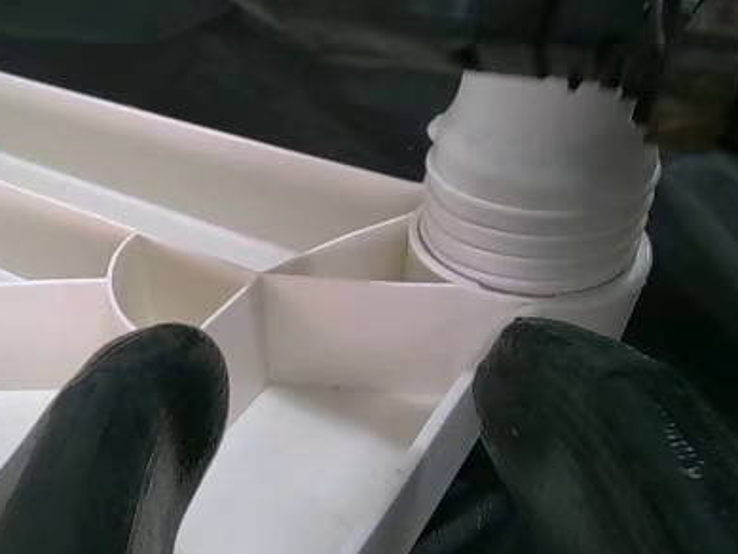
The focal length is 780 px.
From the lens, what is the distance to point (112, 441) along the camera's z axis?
66 mm

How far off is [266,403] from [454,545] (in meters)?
0.06

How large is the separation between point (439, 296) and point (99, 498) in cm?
12.1

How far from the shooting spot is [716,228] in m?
0.26

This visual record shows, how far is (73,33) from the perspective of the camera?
0.36 meters

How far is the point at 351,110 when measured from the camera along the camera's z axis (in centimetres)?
31.2

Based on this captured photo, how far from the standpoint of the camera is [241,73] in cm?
34.0

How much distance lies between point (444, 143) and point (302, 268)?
43 millimetres

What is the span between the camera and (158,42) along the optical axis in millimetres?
360

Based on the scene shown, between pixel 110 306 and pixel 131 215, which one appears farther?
pixel 131 215

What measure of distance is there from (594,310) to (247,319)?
0.256 feet

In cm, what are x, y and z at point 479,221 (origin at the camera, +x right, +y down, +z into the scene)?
(2.3, -1.2, 16.8)

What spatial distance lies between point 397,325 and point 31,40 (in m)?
0.27

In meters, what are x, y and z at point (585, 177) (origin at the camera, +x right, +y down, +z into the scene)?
(0.042, -0.019, 0.159)

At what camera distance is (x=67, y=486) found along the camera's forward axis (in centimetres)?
6.1

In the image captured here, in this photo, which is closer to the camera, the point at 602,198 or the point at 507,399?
the point at 507,399

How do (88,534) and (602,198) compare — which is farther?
(602,198)

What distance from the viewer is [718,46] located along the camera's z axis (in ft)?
0.37

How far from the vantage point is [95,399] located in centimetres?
7.2

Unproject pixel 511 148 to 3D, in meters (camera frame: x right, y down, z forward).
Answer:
(0.027, -0.025, 0.158)

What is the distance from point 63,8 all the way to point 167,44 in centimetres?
7.2

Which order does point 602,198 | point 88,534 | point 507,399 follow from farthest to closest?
point 602,198
point 507,399
point 88,534

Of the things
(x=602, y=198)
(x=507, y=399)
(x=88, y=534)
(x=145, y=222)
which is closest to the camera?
(x=88, y=534)
